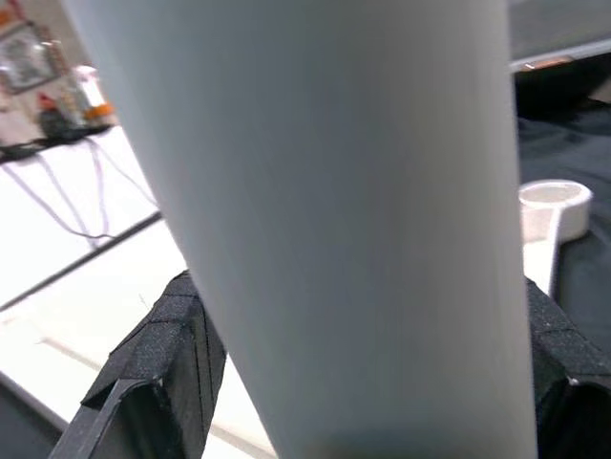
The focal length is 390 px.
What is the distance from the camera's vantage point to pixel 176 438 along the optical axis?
6.4 cm

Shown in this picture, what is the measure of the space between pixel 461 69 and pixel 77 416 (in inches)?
2.72

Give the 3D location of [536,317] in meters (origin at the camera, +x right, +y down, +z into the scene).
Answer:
(0.042, 0.017, 0.071)

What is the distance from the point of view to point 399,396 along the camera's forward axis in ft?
0.172

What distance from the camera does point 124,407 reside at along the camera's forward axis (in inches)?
2.28

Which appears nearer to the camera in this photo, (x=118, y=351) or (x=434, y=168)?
(x=434, y=168)

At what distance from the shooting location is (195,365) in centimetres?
7.0

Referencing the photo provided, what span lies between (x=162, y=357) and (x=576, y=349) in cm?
6.8

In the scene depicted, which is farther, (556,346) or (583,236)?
(583,236)

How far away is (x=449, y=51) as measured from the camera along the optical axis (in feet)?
0.125

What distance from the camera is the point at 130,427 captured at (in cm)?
5.9

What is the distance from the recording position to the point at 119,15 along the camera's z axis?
3.9 centimetres

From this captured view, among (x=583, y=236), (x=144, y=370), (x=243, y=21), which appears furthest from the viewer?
(x=583, y=236)

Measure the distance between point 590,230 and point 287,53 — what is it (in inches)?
10.71

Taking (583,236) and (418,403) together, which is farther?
(583,236)

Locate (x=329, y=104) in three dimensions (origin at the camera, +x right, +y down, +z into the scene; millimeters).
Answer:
(2, -12, 38)

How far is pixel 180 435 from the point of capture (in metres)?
0.064

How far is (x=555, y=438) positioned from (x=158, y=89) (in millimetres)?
76

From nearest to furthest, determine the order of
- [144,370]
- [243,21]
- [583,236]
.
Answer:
[243,21]
[144,370]
[583,236]

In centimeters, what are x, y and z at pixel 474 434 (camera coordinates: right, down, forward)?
(2.4, 3.0, 5.6)

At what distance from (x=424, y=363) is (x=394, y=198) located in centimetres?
2.3

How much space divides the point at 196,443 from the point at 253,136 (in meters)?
0.058

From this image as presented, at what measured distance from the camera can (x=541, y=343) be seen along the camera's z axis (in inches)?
2.56
